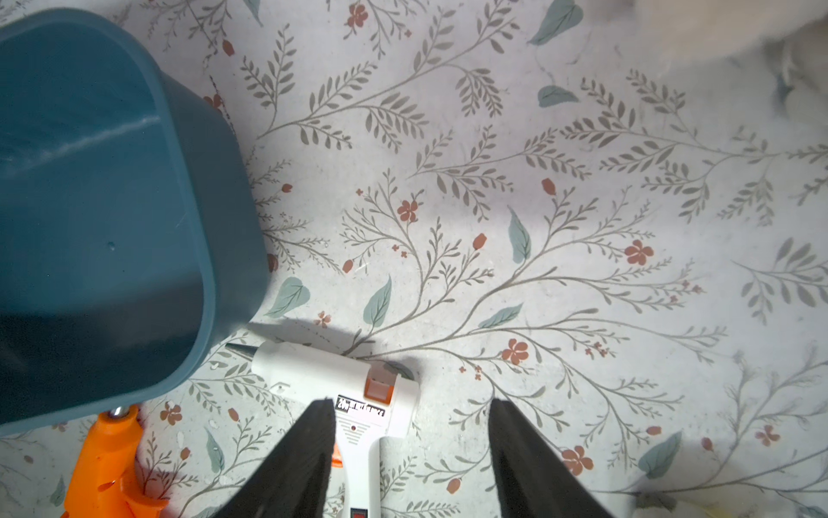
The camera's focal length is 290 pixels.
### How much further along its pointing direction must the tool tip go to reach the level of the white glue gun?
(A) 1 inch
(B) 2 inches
(B) 2 inches

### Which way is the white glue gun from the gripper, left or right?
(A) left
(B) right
(A) left

